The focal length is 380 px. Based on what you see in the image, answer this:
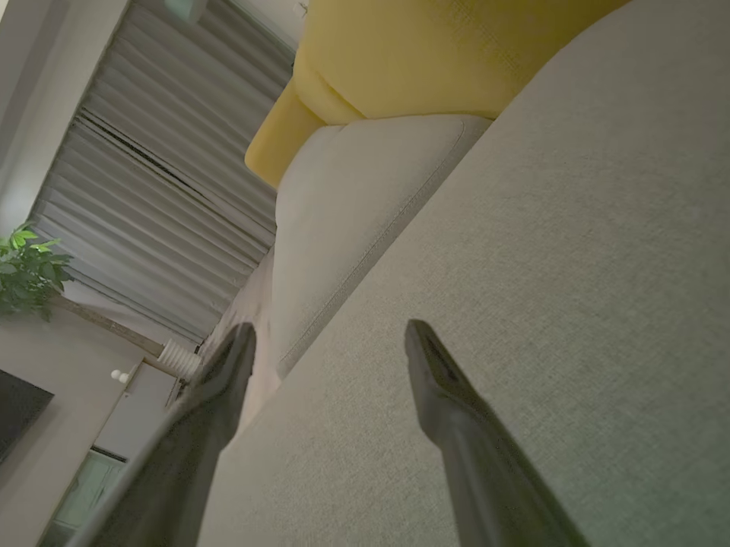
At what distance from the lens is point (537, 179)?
0.951ft

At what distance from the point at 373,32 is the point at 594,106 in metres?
0.512

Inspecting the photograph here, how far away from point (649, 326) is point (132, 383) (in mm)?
3064

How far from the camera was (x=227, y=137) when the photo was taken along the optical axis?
10.866ft

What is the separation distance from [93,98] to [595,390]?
399.3cm

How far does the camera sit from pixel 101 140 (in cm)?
310.6

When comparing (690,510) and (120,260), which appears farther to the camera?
(120,260)

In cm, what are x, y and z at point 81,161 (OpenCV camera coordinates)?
(-250.0, -100.3, 312.8)

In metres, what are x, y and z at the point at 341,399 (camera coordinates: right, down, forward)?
(-0.019, 0.106, 0.307)

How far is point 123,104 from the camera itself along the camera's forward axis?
3056 mm

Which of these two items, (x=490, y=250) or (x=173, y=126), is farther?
(x=173, y=126)

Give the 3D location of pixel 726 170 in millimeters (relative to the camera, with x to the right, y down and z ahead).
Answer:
(163, -46, 183)

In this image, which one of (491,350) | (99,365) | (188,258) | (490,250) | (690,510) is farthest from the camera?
(188,258)

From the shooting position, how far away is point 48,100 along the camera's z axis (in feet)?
9.328

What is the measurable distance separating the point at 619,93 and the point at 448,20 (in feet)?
0.998

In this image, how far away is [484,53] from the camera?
0.519 m

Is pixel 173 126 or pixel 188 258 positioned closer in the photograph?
pixel 173 126

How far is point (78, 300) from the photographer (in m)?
3.257

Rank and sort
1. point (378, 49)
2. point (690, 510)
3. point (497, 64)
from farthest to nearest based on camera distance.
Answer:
point (378, 49)
point (497, 64)
point (690, 510)

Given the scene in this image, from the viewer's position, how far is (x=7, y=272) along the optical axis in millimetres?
2464

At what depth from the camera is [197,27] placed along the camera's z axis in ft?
9.839

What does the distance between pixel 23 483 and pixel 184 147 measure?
275.4 cm

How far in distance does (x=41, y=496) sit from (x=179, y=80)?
316.4cm
